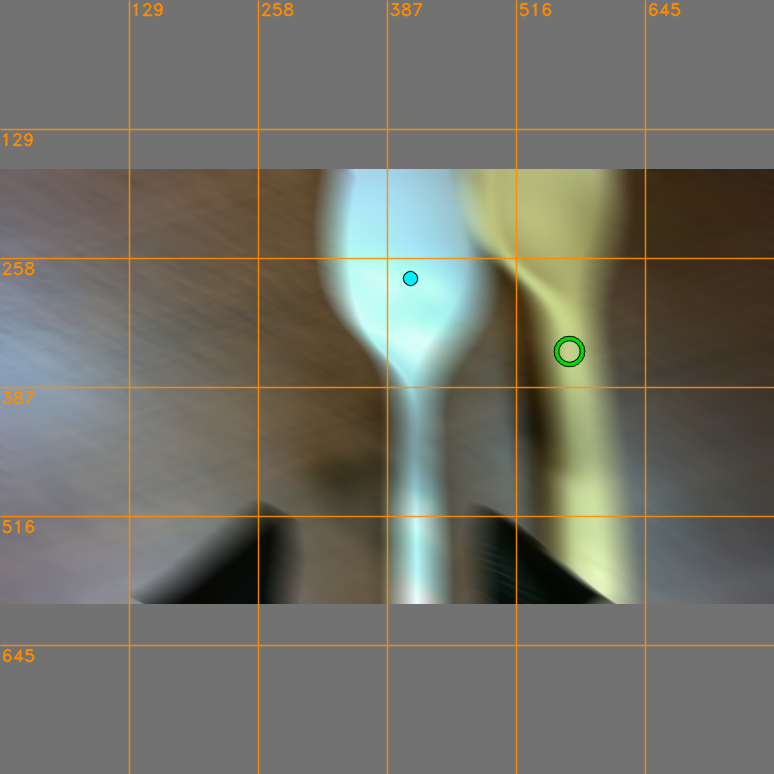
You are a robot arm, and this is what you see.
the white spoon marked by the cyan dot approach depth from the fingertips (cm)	2.0
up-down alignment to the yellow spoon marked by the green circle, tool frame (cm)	3.8 up
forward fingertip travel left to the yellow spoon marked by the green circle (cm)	2.2
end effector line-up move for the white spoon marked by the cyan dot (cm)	0.6 to the right / 5.6 up
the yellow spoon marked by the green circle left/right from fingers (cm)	4.7 to the right
